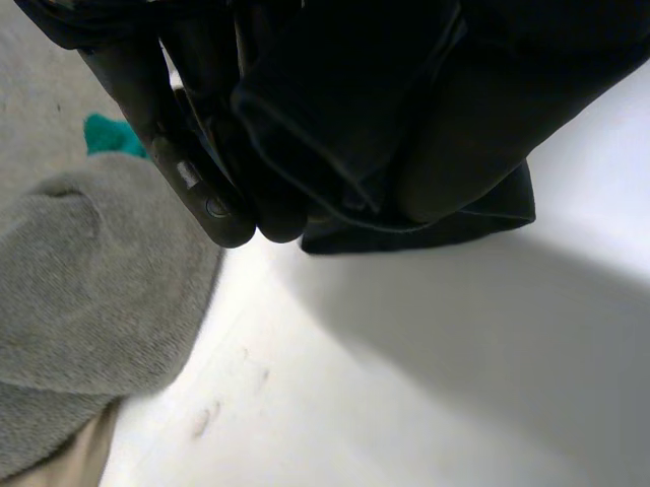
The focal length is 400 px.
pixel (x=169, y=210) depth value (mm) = 315
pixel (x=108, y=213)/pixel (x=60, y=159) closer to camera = pixel (x=108, y=213)
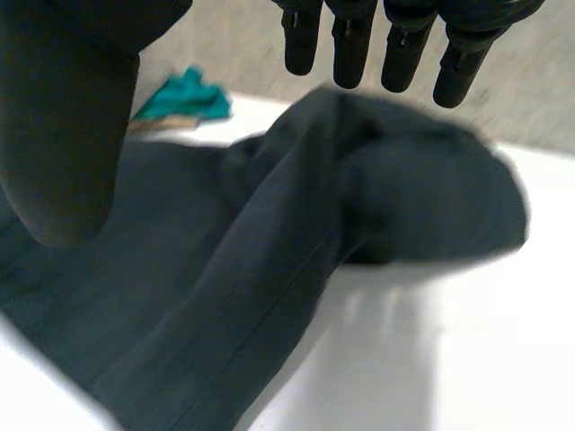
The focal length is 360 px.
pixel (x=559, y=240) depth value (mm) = 381
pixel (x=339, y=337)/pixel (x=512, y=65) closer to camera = pixel (x=339, y=337)
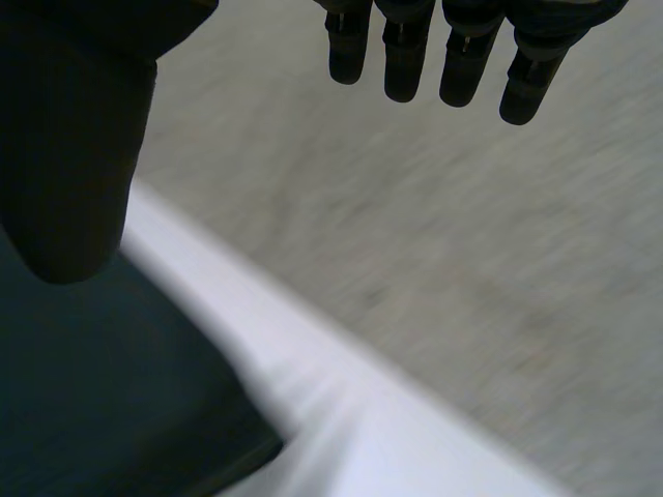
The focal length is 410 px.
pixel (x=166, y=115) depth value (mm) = 634
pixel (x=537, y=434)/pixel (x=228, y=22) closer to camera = pixel (x=537, y=434)
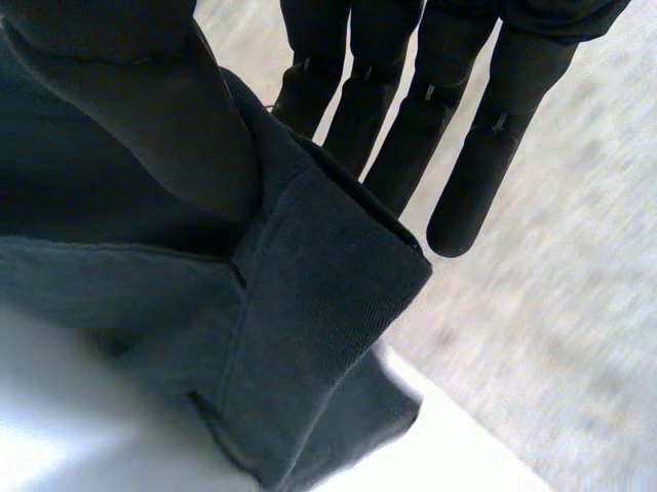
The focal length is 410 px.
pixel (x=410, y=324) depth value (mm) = 612
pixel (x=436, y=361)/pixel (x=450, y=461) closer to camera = pixel (x=450, y=461)
